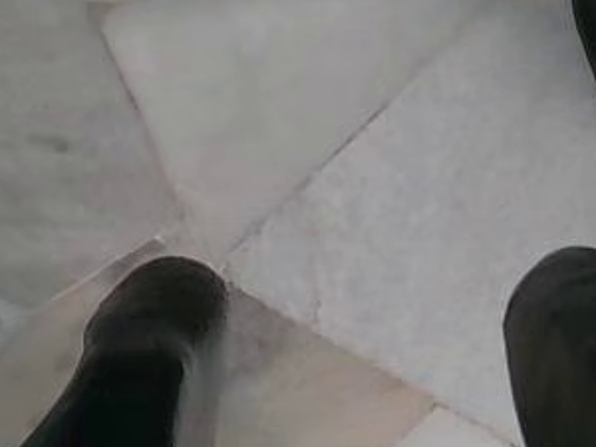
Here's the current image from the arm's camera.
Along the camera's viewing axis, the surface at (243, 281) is 0.677 m out.
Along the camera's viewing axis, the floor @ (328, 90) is 0.616 m out.
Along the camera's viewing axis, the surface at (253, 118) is 0.632 m out.
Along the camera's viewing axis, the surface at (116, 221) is 0.683 m out.
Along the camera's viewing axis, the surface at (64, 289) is 0.716 m out.
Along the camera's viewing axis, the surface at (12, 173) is 0.687 m out.
